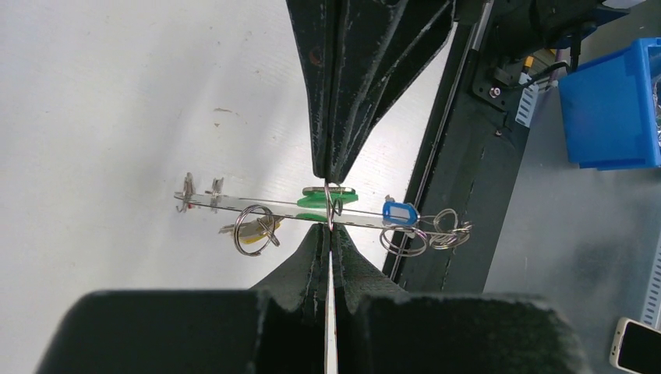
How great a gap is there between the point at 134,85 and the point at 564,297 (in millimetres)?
629

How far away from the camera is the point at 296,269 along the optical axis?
0.092 meters

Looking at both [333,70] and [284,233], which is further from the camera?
[284,233]

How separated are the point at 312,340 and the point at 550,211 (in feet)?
1.796

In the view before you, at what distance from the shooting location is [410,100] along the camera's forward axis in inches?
16.58

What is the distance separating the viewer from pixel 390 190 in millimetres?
412

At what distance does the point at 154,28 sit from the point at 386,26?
0.328 metres

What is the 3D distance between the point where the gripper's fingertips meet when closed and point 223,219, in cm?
23.2

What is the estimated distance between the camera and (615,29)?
537 millimetres

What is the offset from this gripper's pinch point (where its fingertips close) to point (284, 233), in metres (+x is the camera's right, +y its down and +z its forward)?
(-0.054, 0.029, 0.221)

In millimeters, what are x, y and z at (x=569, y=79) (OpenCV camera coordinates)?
(337, -158, 480)

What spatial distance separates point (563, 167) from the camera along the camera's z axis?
1.656 feet

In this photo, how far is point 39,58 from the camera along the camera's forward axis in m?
0.303

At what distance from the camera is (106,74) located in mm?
319

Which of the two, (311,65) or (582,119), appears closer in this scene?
(311,65)

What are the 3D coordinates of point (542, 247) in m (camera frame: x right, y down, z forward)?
(0.303, 0.084, 0.490)

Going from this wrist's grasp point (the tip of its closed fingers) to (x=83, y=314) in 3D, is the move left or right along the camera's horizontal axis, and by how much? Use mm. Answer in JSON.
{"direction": "left", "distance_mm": 23}

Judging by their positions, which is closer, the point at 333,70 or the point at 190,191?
the point at 333,70

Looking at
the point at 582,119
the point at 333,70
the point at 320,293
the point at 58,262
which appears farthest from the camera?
the point at 582,119

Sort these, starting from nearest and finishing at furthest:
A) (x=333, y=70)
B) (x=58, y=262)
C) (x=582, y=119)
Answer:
(x=333, y=70)
(x=58, y=262)
(x=582, y=119)

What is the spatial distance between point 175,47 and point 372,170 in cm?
24.7

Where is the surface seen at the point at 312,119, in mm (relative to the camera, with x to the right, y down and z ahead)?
(-8, -26, 124)

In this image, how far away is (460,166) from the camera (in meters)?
0.445

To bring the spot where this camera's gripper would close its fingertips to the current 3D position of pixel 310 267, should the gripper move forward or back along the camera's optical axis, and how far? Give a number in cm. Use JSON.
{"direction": "back", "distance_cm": 5.7}

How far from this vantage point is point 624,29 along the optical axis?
544mm

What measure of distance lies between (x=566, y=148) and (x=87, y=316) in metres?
0.610

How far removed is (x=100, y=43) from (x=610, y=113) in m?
0.596
